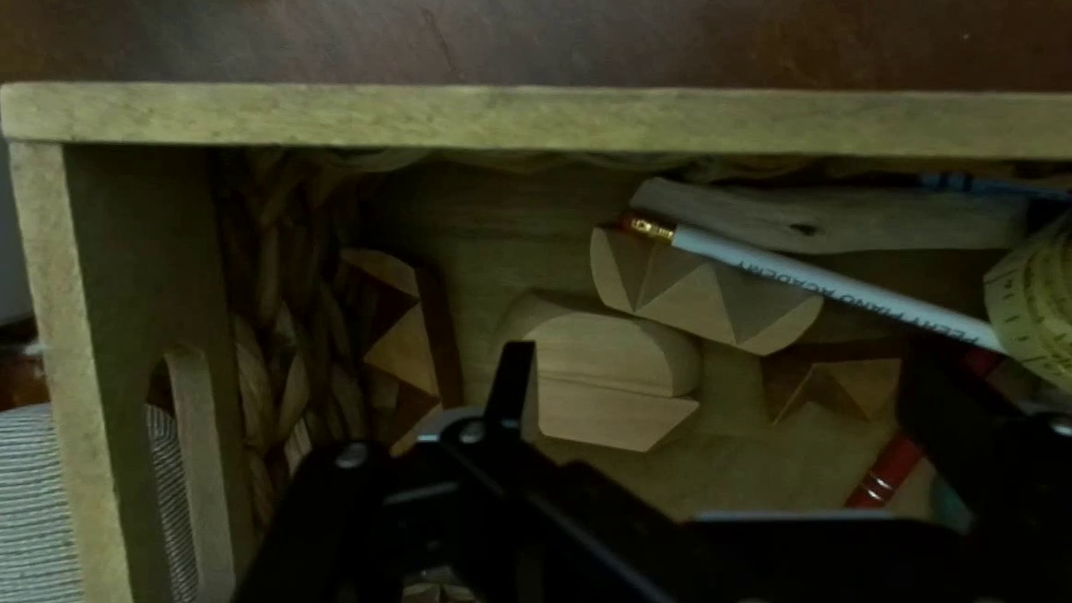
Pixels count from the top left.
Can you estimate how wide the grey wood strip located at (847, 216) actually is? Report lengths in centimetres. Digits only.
2.0
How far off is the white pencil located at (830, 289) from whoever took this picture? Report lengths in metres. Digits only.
0.206
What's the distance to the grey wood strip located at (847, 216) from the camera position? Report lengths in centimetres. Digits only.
20.5
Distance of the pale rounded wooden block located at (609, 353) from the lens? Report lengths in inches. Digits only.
8.5
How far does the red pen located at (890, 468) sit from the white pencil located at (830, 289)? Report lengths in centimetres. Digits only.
7.5
